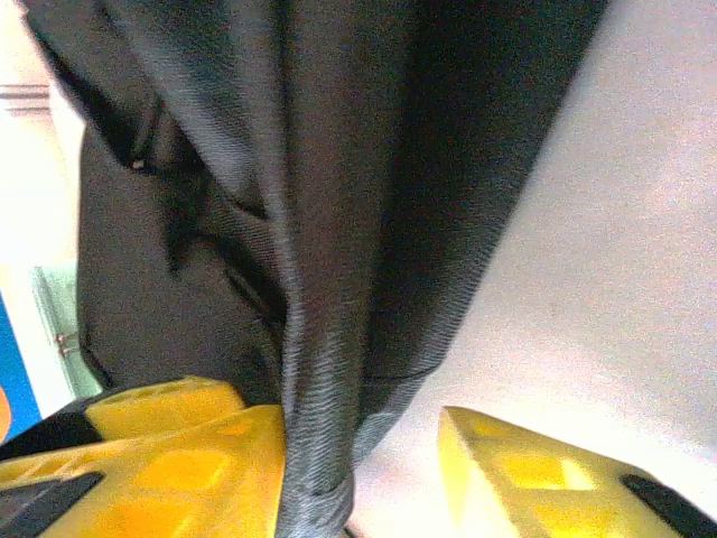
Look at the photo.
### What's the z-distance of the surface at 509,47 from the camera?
8.4 centimetres

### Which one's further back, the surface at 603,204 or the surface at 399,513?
the surface at 399,513

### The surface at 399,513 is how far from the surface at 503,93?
15.8 centimetres

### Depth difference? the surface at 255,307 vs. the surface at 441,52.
8.1 centimetres

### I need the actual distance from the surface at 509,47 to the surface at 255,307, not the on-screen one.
12.4 centimetres

